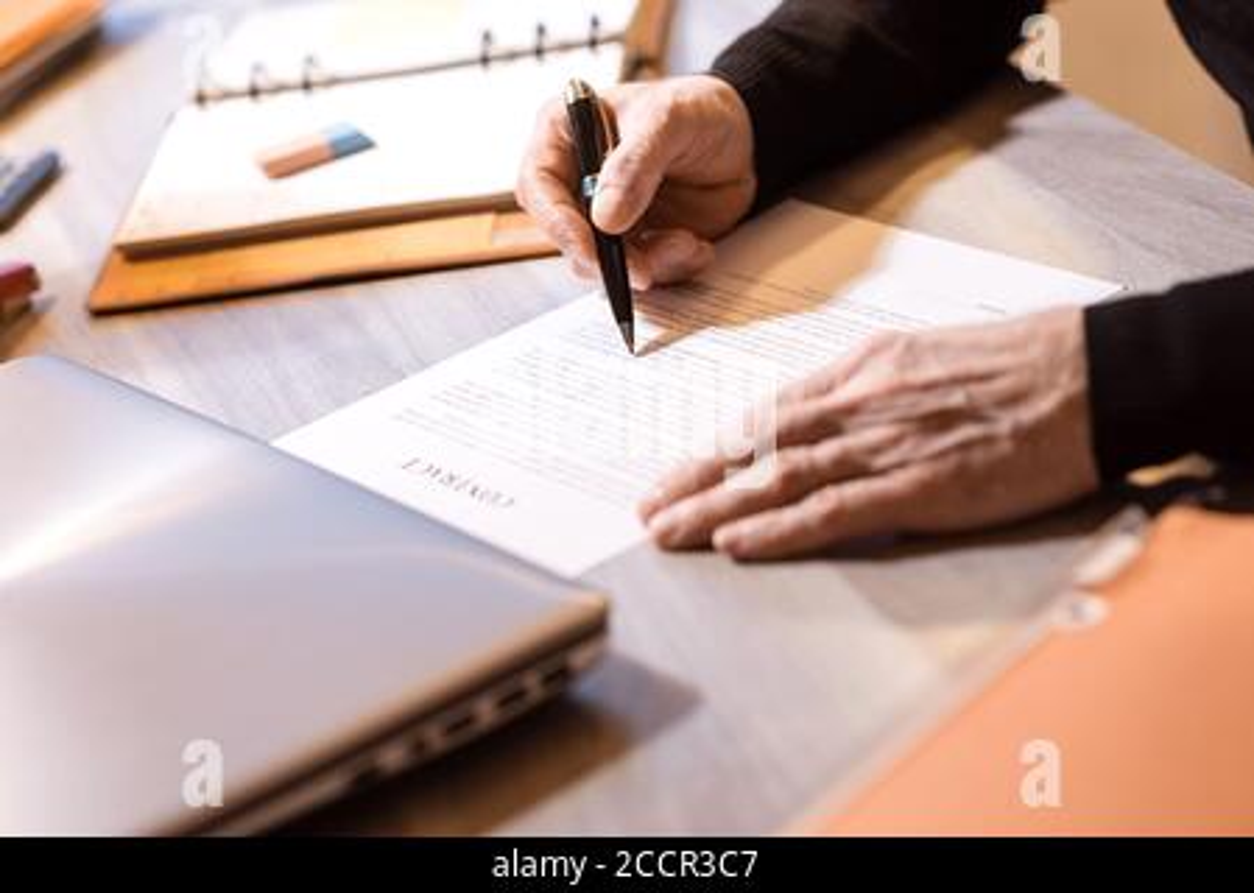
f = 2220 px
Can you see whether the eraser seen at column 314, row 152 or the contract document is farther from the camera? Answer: The more distant is the eraser.
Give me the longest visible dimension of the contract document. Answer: It comes to about 0.275 m.
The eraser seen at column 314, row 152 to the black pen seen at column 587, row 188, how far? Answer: Somewhere around 0.165 m.
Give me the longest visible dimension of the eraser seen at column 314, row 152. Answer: Best guess, 0.046 m.
